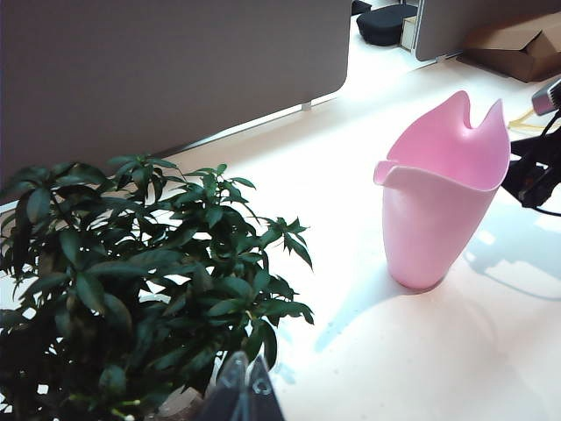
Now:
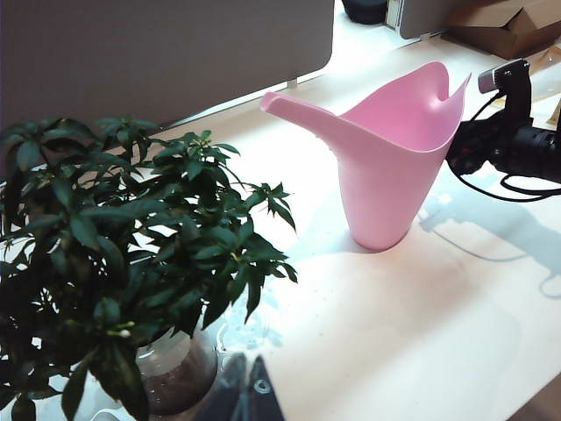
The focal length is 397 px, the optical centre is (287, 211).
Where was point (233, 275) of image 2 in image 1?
[248, 331]
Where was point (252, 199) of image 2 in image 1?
[267, 235]
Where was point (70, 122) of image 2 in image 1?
[83, 167]
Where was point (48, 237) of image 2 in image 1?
[55, 293]
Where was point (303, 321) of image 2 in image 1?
[317, 357]
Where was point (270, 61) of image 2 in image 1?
[285, 84]
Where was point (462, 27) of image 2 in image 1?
[479, 50]
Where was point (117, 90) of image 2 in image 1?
[132, 114]
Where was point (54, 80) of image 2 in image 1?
[71, 104]
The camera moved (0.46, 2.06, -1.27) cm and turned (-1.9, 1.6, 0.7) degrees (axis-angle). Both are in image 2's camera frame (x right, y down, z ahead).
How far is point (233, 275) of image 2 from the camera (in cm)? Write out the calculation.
In image 1: (248, 331)
Lens distortion: small
Corrected for the turn = (248, 331) rotated by (1.9, -1.6, -0.7) degrees = (239, 318)
Parallax in y = 318 - 275 = 43 px
Pixels from centre = 318 - 211 = 107 px
Depth = (focal length * move down - pixels from centre * move ahead) / parallax = (397 * 2.06 - 107 * (-1.27)) / 43 = (817.82 - (-135.89)) / 43 = 953.71 / 43 = 22.2 cm
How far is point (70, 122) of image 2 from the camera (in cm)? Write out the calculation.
In image 1: (83, 167)
Lens distortion: small
Corrected for the turn = (83, 167) rotated by (1.9, -1.6, -0.7) degrees = (67, 155)
Parallax in y = 155 - 122 = 33 px
Pixels from centre = 155 - 211 = -56 px
Depth = (focal length * move down - pixels from centre * move ahead) / parallax = (397 * 2.06 - (-56) * (-1.27)) / 33 = (817.82 - 71.12) / 33 = 746.7 / 33 = 22.6 cm
